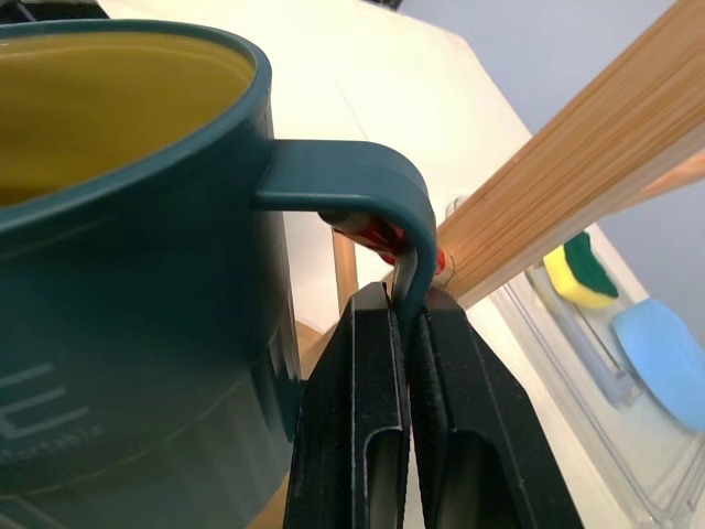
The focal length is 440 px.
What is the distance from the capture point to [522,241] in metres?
0.12

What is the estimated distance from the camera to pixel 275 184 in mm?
66

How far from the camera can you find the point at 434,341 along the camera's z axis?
71mm

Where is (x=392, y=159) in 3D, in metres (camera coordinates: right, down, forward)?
(0.007, -0.017, 0.071)

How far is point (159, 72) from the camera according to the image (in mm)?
88

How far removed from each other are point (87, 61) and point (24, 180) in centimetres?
3.4

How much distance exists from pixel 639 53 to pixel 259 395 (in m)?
0.11

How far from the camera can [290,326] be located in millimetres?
97

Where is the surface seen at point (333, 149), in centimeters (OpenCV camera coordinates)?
(-0.2, -1.9, 7.1)

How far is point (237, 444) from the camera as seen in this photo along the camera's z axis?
9.2 cm

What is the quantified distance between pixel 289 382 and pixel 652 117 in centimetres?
9.9

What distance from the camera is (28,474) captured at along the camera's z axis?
6.8 cm

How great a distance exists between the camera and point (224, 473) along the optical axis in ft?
0.31

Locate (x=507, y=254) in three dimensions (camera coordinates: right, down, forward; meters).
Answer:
(0.044, -0.003, 0.120)

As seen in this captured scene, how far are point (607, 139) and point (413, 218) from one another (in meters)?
0.06

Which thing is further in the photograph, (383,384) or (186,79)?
(186,79)

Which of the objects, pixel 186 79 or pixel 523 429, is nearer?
pixel 523 429

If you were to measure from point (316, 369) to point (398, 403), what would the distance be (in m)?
0.02

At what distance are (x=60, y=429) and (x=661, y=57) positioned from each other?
12.9 cm

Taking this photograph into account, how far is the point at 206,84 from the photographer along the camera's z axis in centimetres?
8.7
